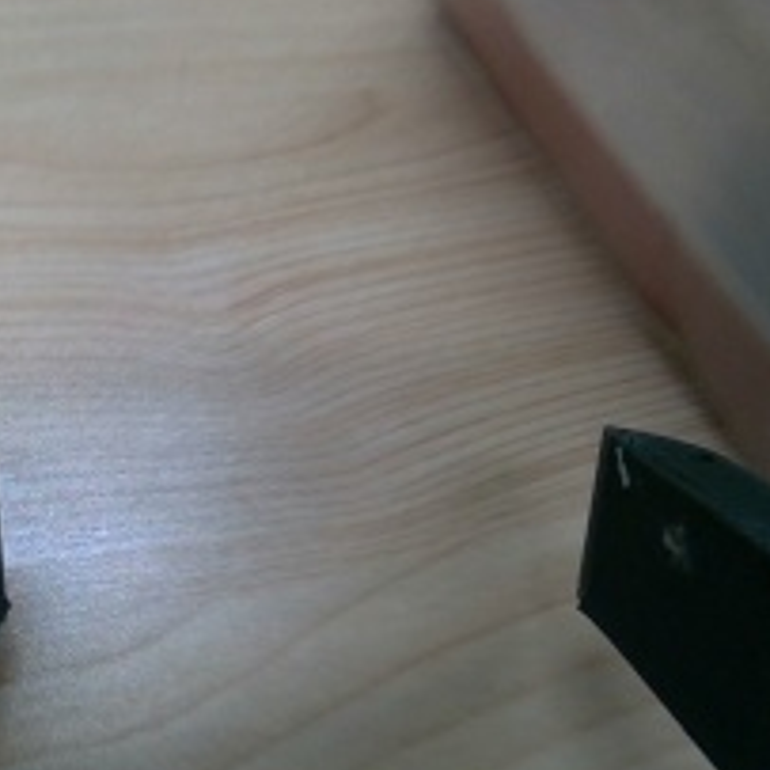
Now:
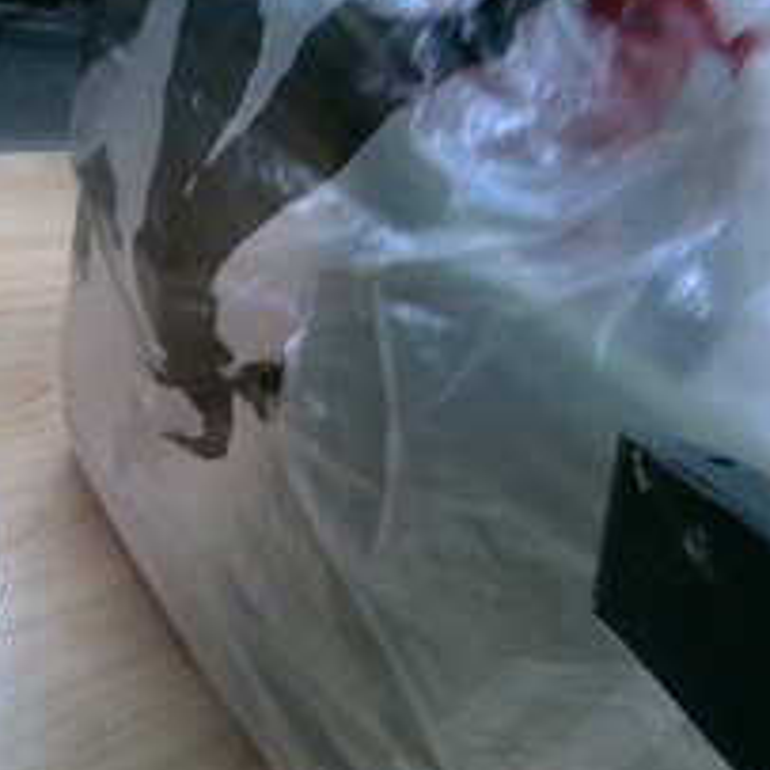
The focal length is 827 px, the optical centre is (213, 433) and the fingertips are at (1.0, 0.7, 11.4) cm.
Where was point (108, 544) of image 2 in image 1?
[505, 151]
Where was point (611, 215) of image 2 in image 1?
out of view
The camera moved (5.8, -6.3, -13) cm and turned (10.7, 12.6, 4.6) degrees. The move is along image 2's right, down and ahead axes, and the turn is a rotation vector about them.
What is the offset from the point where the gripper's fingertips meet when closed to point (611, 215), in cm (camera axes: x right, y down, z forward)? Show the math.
In image 1: out of view, so can't triangulate
Depth ≈ 13.2 cm
Right of the camera = (x - centre x) × depth / focal length = (611 - 213) × 13.2 / 827 = 6.4 cm
Down from the camera = (y - centre y) × depth / focal length = (215 - 433) × 13.2 / 827 = -3.5 cm
Offset = (right, down, depth) - fingertips = (6.4, -3.5, 13.2) - (1.0, 0.7, 11.4) = (5.4, -4.2, 1.8) cm
If I closed now, would that point be between the fingertips? no
